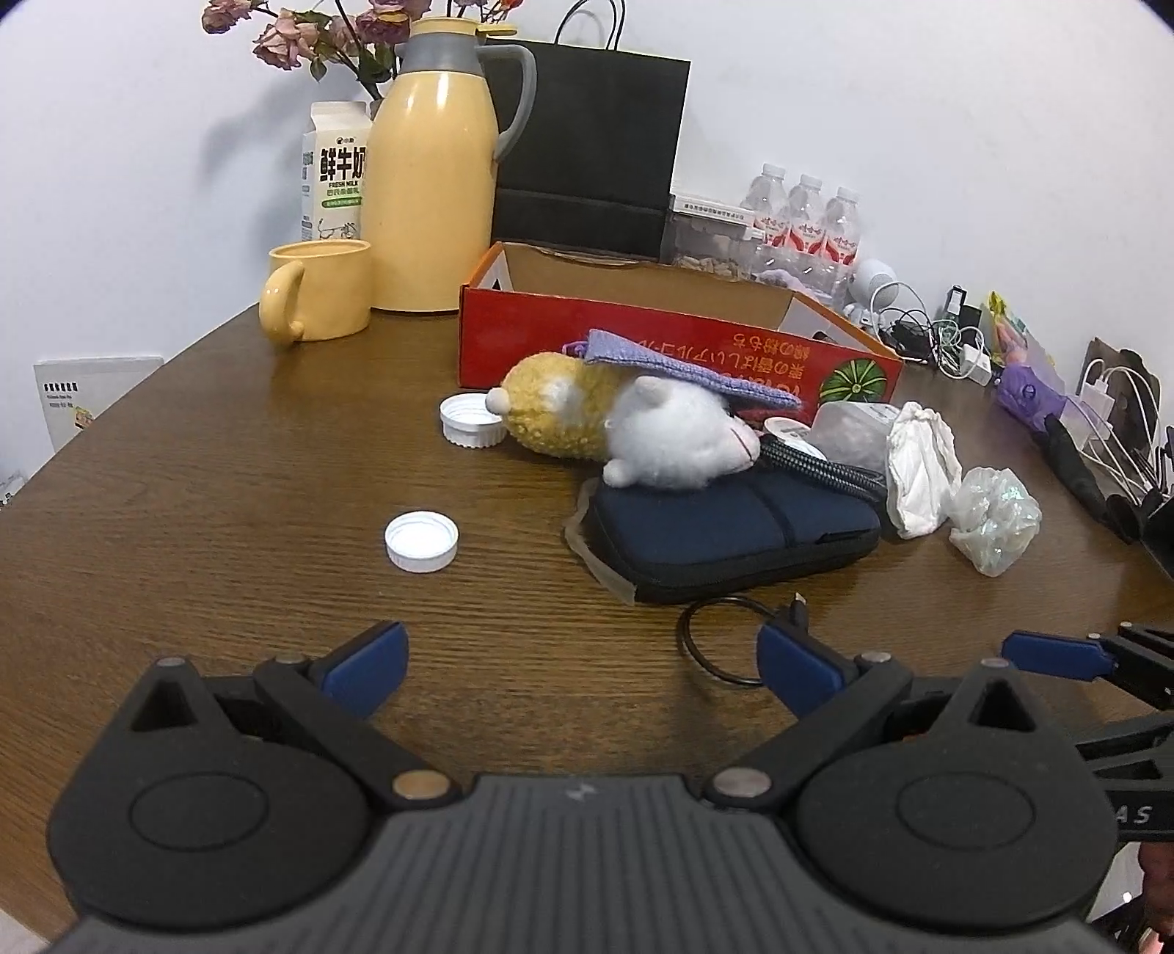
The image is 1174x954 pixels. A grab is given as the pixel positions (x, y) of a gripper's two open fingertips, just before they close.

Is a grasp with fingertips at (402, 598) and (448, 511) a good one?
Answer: Yes

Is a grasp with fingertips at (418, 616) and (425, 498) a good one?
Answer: Yes

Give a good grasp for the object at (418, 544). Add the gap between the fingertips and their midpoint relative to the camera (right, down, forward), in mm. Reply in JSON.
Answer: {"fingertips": [[362, 552], [481, 547]], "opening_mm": 51, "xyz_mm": [-67, 25, 220]}

